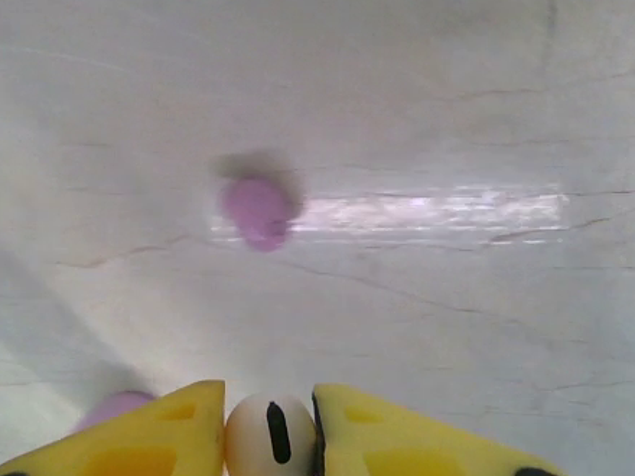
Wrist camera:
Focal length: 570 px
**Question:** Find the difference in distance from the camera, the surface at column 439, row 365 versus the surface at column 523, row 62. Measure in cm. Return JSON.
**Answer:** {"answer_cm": 5.7}

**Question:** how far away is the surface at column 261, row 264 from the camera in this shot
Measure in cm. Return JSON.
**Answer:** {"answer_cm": 17.9}

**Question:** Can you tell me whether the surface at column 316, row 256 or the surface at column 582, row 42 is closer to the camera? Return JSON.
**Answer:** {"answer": "surface at column 582, row 42"}

